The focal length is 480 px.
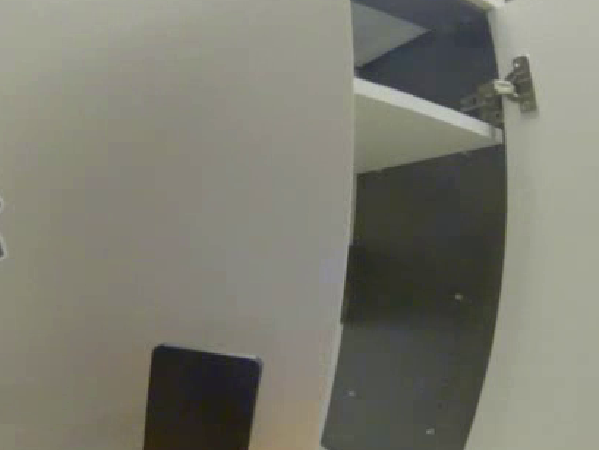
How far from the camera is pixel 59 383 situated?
0.140 metres

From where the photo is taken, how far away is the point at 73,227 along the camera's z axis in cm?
14.6

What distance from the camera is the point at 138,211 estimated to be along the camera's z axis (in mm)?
157

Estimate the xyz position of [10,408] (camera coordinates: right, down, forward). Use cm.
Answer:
(-10.0, 7.5, 13.2)

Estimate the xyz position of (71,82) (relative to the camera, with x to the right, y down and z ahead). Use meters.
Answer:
(-0.079, -0.061, 0.148)

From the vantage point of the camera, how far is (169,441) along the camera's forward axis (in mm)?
118

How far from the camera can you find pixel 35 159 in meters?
0.142

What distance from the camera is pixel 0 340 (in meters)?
0.132

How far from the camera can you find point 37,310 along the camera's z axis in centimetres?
13.9

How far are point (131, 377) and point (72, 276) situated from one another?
47mm

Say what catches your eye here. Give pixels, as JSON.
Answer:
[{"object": "shoe cabinet", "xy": [413, 145]}]

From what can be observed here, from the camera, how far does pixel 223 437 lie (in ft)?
0.393

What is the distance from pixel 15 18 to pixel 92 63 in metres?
0.040

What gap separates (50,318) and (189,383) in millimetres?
60

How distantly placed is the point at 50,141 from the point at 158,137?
0.039 metres
